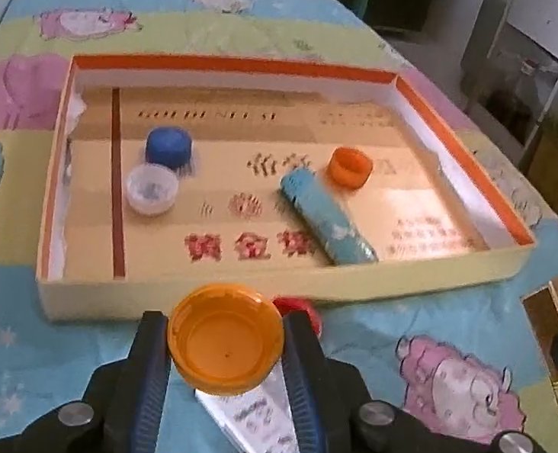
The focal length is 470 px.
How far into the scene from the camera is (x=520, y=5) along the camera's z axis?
128.1 cm

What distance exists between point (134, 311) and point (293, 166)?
161mm

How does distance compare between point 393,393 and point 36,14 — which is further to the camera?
point 36,14

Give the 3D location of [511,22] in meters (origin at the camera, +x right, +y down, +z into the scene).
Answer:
(0.806, -0.669, 1.339)

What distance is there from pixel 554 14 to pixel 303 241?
138.5 centimetres

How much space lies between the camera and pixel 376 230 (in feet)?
0.987

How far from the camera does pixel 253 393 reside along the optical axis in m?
0.195

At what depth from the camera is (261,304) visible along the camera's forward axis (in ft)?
0.409

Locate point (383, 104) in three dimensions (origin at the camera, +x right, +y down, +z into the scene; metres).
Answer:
(0.101, -0.115, 0.429)

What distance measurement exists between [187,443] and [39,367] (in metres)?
0.074

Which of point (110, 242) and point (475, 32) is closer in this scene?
point (110, 242)

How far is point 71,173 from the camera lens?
0.269m

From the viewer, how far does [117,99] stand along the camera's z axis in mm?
343

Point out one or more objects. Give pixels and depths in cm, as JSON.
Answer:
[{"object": "orange cap", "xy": [225, 340], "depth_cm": 12.2}, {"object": "tray", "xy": [132, 299], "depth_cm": 20.1}]

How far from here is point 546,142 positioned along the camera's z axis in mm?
1273

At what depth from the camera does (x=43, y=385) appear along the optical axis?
17.9 cm

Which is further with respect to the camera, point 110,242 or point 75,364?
point 110,242

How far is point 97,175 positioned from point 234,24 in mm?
327
